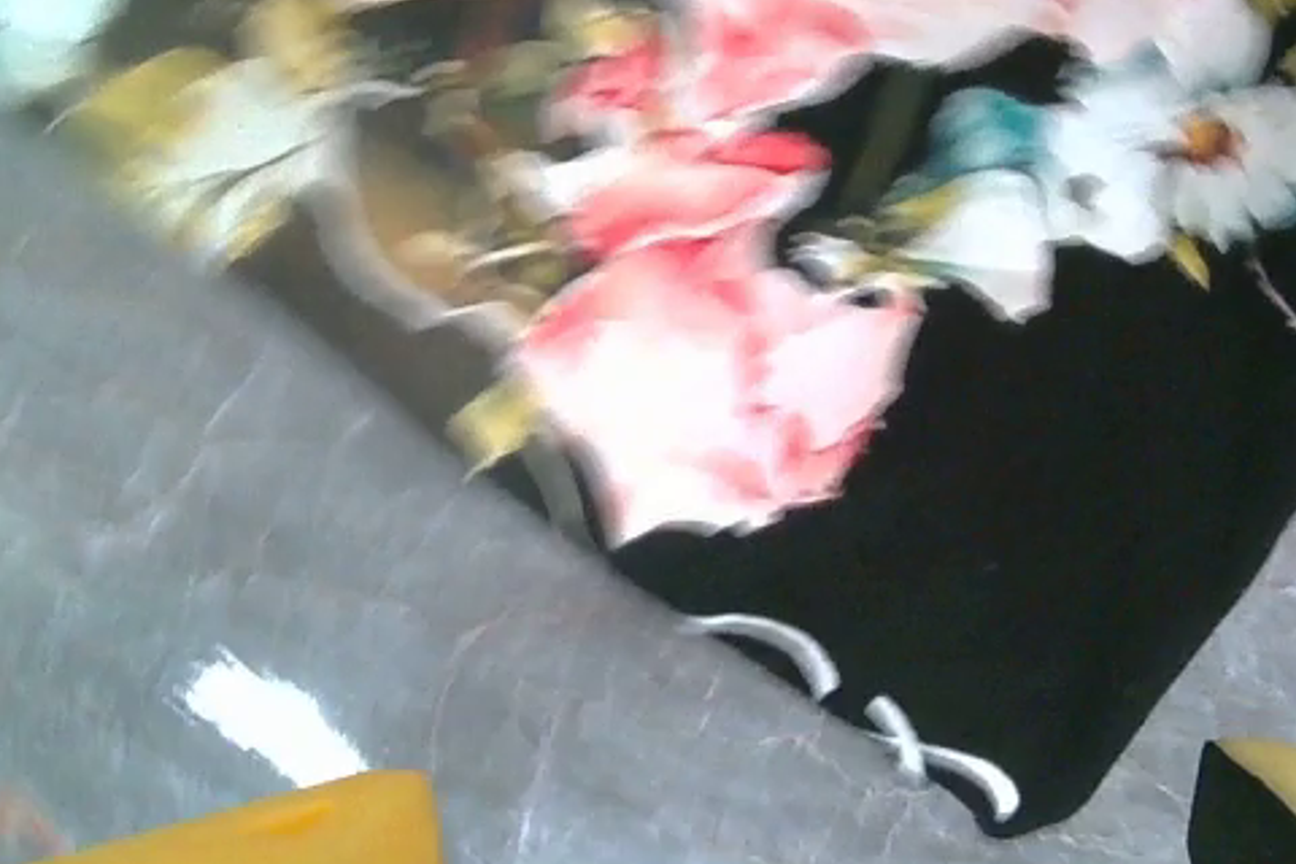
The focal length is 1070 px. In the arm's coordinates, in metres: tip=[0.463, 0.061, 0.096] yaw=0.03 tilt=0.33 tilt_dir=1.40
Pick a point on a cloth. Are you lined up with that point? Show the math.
Cloth: at (908, 201)
Going straight down, the gripper lands at: (787, 595)
Offset right in the image ≈ 0.018 m
Offset up in the image ≈ 0.054 m
Image right, in the arm's axes = (cos(yaw), sin(yaw)) = (cos(0.03), sin(0.03)) = (1.000, 0.030)
Image up, in the arm's axes = (-sin(yaw), cos(yaw)) = (-0.030, 1.000)
Move = offset right × image right + offset up × image up = 0.018 × (1.000, 0.030) + 0.054 × (-0.030, 1.000) = (0.016, 0.055) m
Goal = tip + move = (0.463, 0.061) + (0.016, 0.055) = (0.479, 0.116) m
Distance to move = √(0.016² + 0.055²) = 0.057 m
Lined up (within 0.02 m)? 0.057 ≥ 0.02, so no
